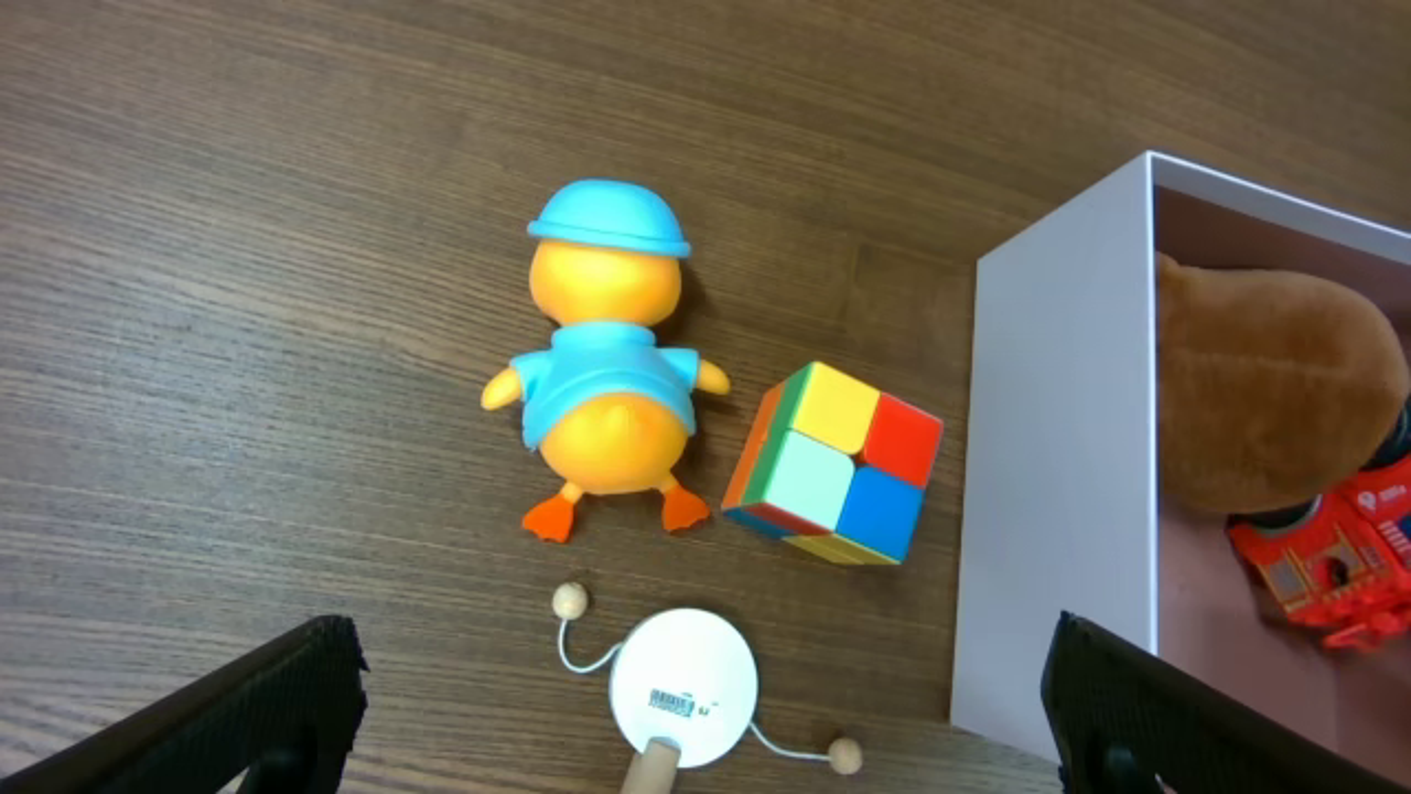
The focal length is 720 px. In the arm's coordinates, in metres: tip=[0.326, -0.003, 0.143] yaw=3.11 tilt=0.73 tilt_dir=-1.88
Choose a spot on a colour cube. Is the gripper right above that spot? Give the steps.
Colour cube: at (830, 477)
Spot straight below the gripper: (595, 602)
Offset right in the picture ~ 0.066 m
Offset up in the picture ~ 0.039 m
Picture right, in the arm's axes = (cos(yaw), sin(yaw)) = (cos(3.11), sin(3.11)) = (-1.000, 0.032)
Picture up, in the arm's axes = (-sin(yaw), cos(yaw)) = (-0.032, -1.000)
Move = offset right * picture right + offset up * picture up = 0.066 * (-1.000, 0.032) + 0.039 * (-0.032, -1.000) = (-0.067, -0.037) m
Goal = tip + move = (0.326, -0.003) + (-0.067, -0.037) = (0.259, -0.040) m
Length of the move = sqrt((-0.067)**2 + (-0.037)**2) = 0.077 m
Lined up (within 0.02 m)? 0.077 >= 0.02, so no
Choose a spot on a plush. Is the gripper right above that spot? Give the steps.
Plush: at (1282, 360)
Spot straight below the gripper: (595, 602)
Offset right in the picture ~ 0.228 m
Offset up in the picture ~ 0.083 m
Picture right, in the arm's axes = (cos(yaw), sin(yaw)) = (cos(3.11), sin(3.11)) = (-1.000, 0.032)
Picture up, in the arm's axes = (-sin(yaw), cos(yaw)) = (-0.032, -1.000)
Move = offset right * picture right + offset up * picture up = 0.228 * (-1.000, 0.032) + 0.083 * (-0.032, -1.000) = (-0.231, -0.076) m
Goal = tip + move = (0.326, -0.003) + (-0.231, -0.076) = (0.095, -0.079) m
Length of the move = sqrt((-0.231)**2 + (-0.076)**2) = 0.243 m
Lined up (within 0.02 m)? 0.243 >= 0.02, so no
